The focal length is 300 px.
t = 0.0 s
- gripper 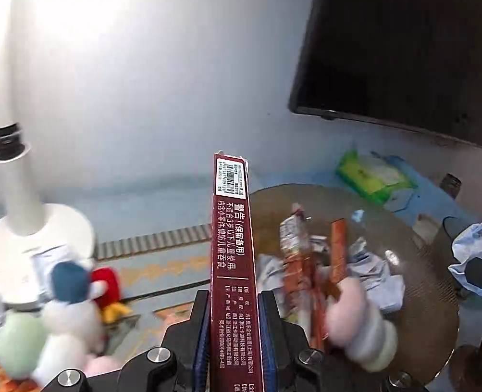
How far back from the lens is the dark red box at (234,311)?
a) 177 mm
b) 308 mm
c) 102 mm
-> c) 102 mm
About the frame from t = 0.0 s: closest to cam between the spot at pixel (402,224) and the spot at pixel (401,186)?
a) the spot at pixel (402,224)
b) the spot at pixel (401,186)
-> a) the spot at pixel (402,224)
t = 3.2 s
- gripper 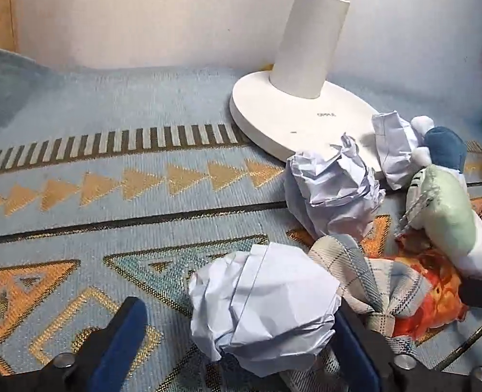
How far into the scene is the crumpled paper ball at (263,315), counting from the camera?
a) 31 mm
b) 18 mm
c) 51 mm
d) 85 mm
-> d) 85 mm
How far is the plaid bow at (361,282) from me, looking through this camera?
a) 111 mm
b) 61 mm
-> a) 111 mm
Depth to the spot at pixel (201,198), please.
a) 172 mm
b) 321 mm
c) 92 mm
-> a) 172 mm
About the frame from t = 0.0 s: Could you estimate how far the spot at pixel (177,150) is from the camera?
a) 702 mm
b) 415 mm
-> b) 415 mm
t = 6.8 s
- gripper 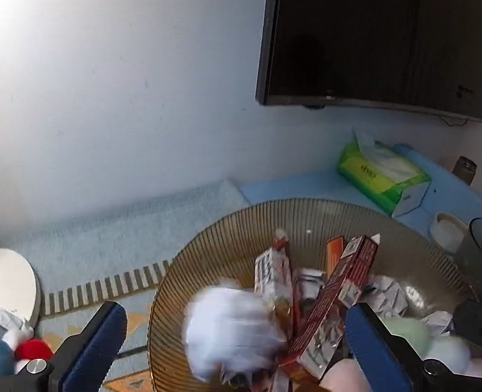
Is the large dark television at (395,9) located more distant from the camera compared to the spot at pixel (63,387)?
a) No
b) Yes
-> b) Yes
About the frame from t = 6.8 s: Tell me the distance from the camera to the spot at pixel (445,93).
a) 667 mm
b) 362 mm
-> b) 362 mm
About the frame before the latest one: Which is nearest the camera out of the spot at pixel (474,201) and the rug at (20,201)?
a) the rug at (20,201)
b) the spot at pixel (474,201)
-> a) the rug at (20,201)
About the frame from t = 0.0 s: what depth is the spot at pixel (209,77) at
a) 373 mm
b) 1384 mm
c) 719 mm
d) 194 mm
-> a) 373 mm
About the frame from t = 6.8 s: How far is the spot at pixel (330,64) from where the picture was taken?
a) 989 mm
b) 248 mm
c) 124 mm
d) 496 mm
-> b) 248 mm
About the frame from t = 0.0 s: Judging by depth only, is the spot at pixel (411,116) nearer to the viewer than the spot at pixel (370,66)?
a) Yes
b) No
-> b) No
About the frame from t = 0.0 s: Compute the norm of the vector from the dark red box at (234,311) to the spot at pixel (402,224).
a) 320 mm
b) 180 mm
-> a) 320 mm
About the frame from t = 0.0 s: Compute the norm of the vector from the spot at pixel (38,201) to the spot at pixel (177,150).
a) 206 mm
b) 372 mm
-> a) 206 mm
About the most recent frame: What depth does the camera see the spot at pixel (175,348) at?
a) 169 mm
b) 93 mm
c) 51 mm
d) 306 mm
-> a) 169 mm
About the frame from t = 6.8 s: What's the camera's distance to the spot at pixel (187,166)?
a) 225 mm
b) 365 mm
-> b) 365 mm
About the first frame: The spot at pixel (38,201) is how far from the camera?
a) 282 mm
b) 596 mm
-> a) 282 mm
